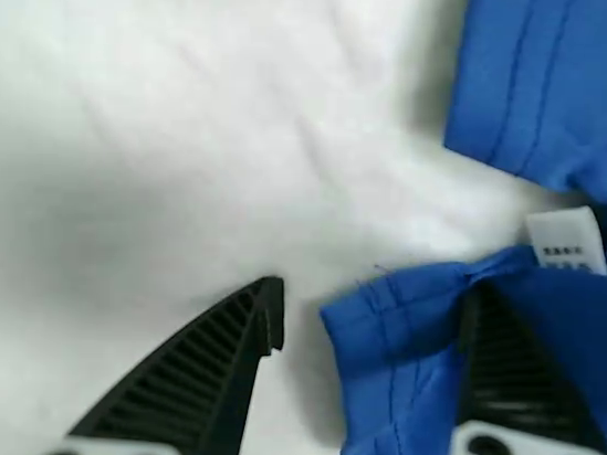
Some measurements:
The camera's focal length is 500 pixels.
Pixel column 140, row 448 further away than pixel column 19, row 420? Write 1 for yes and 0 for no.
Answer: 0
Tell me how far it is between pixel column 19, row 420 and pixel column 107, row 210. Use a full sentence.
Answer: Pixel column 107, row 210 lies at a distance from pixel column 19, row 420 of about 8.1 cm.
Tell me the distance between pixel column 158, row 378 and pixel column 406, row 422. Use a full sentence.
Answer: The vector from pixel column 158, row 378 to pixel column 406, row 422 has a length of 8.1 cm.
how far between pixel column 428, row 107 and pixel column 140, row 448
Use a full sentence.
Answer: A straight line from pixel column 428, row 107 to pixel column 140, row 448 would be 8.5 cm long.
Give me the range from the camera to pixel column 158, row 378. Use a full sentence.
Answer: The distance between the camera and pixel column 158, row 378 comes out to 9.4 cm.
